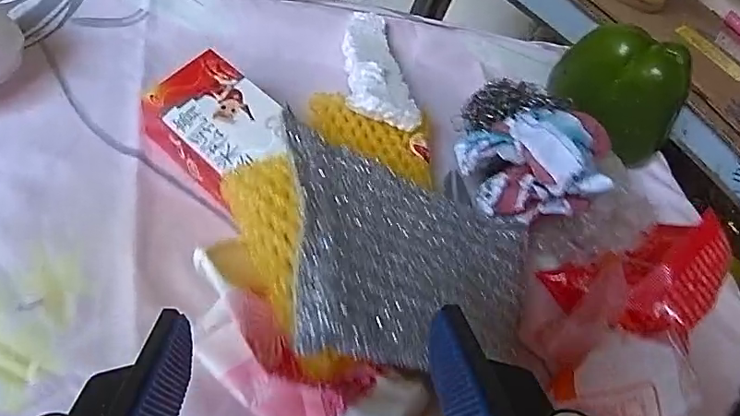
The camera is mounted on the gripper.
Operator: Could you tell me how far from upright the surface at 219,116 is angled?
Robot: about 72 degrees
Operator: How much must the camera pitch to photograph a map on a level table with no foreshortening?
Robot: about 44 degrees
